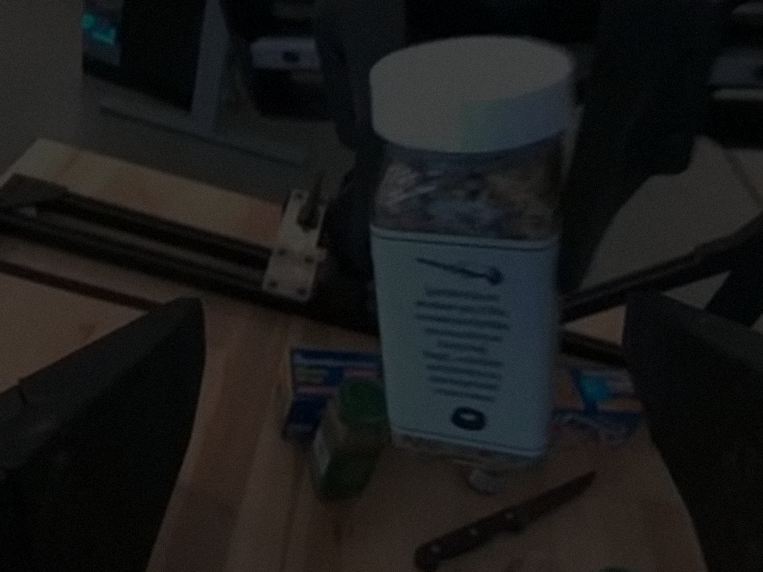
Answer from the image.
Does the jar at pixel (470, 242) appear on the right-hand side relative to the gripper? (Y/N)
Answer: Y
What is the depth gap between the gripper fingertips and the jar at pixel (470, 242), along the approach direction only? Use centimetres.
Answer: ~4.1 centimeters
